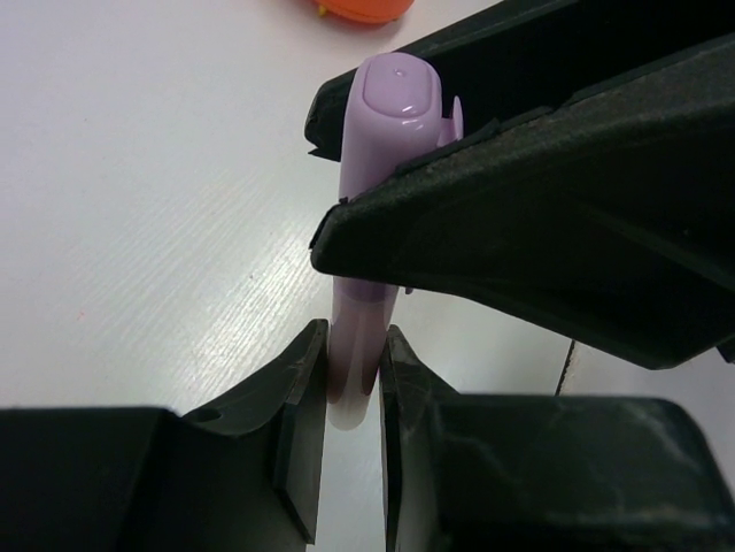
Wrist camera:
The scene depth at the spot at (x=670, y=214) is 6.1 centimetres.
Relative to the camera, the spot at (x=551, y=378) sits at a depth of 38.4 centimetres.
Along the camera's viewing axis, the spot at (x=109, y=63) is 33.7 centimetres out.
For the spot at (x=400, y=144) versus the spot at (x=162, y=376), the deeper object is the spot at (x=162, y=376).
The camera sees the spot at (x=66, y=127) at a depth of 30.9 centimetres.
The spot at (x=223, y=214) has a depth from the camera of 32.8 centimetres.
In the real scene, the spot at (x=162, y=376) and the spot at (x=109, y=63) are separated by 24.3 centimetres, point to point.
